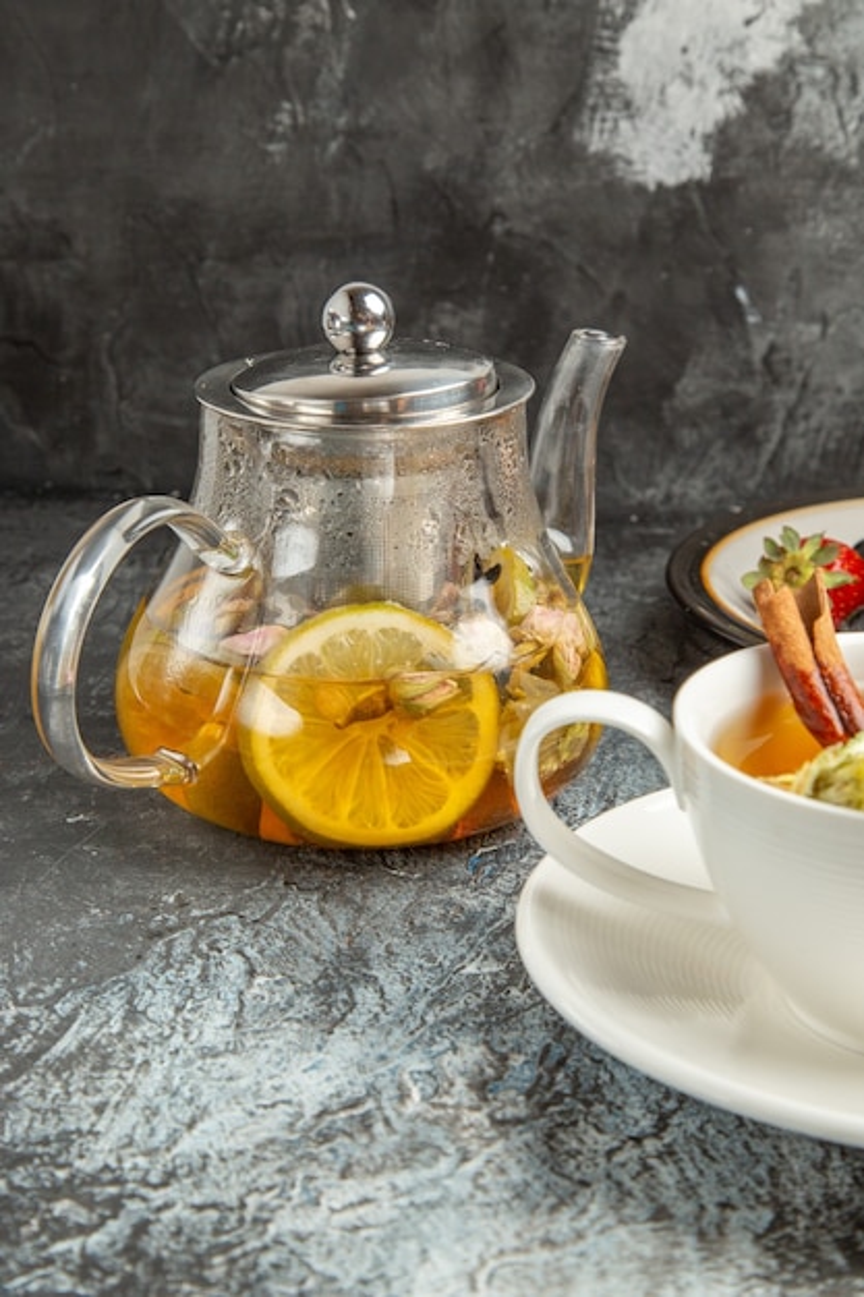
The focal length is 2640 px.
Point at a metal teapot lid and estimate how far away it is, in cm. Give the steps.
Position in the image: (363, 376)
Edge pixels: (197, 384), (525, 376)
Apparent span = sqrt((525 - 197)**2 + (384 - 376)**2) = 328 px
True span ~ 8.4 cm
Distance from the camera = focal length * true span / apparent span = 2640 * 8.4 / 328 = 67.6 cm
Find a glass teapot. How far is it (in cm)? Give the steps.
Position in the image: (349, 591)
Edge pixels: (112, 786), (622, 338)
Apparent span = sqrt((622 - 112)**2 + (786 - 338)**2) = 679 px
True span ~ 17.4 cm
Distance from the camera = focal length * true span / apparent span = 2640 * 17.4 / 679 = 67.7 cm
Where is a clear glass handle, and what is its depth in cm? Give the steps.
Position in the image: (79, 616)
Edge pixels: (69, 771), (156, 496)
Apparent span = sqrt((156 - 69)**2 + (771 - 496)**2) = 288 px
True span ~ 7.2 cm
Distance from the camera = focal length * true span / apparent span = 2640 * 7.2 / 288 = 66.0 cm
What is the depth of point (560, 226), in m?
0.960
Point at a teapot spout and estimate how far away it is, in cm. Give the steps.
Position in the image: (572, 446)
Edge pixels: (574, 585), (583, 330)
Apparent span = sqrt((583 - 574)**2 + (585 - 330)**2) = 255 px
True span ~ 7.3 cm
Distance from the camera = focal length * true span / apparent span = 2640 * 7.3 / 255 = 75.6 cm
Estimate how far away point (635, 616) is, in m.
0.868
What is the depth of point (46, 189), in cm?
96.6
